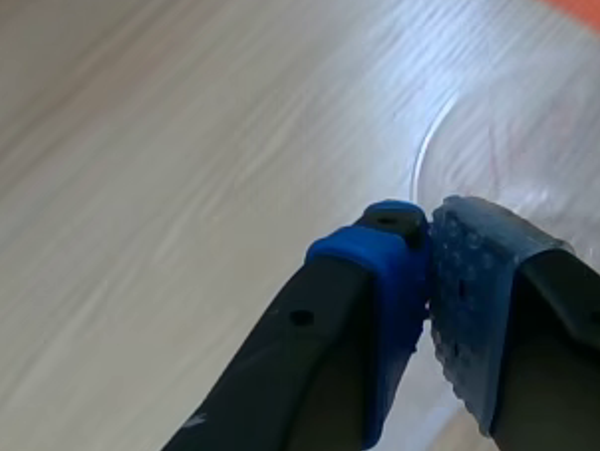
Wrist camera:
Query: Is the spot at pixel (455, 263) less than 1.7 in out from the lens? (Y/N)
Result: N
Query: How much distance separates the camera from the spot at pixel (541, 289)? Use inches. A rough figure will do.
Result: 3 in
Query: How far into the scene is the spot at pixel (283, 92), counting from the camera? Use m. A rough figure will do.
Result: 0.35 m
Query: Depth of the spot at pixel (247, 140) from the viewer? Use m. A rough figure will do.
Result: 0.35 m
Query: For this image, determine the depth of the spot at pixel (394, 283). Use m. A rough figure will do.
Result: 0.10 m
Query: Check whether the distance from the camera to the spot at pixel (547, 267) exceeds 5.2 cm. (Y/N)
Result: Y
